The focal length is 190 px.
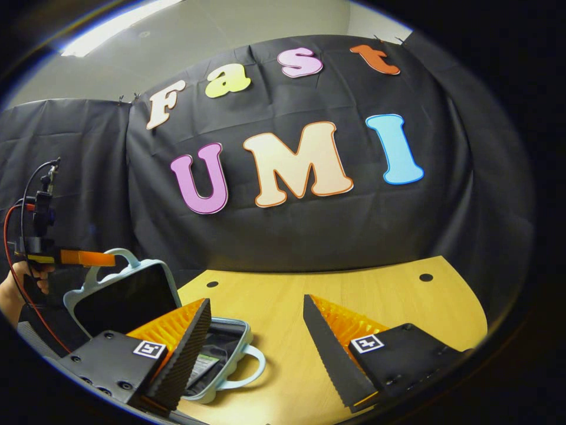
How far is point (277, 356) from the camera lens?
33.6 cm

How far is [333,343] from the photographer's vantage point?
0.254 feet

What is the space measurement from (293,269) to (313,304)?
646 mm

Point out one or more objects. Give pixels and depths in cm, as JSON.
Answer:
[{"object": "suitcase", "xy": [224, 354], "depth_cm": 34.1}, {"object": "counter", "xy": [277, 295], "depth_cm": 59.8}]

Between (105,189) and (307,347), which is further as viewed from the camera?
(105,189)

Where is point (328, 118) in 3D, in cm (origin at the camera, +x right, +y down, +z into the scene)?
(19.0, -40.6, 63.8)

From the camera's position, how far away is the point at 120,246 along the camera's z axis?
720 mm

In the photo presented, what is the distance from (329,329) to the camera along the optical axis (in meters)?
0.093

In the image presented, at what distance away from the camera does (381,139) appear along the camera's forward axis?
24.10 inches

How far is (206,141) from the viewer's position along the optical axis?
71.4cm

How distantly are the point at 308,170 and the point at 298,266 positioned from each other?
0.427 m

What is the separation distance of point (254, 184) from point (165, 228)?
539 mm

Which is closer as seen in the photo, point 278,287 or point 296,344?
point 296,344

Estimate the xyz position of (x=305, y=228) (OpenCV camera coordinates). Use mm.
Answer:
(87, 66, 706)

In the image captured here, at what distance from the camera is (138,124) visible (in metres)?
0.766

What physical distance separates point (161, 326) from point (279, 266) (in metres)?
0.701

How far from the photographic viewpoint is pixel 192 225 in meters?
0.778

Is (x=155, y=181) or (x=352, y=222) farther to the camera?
(x=155, y=181)
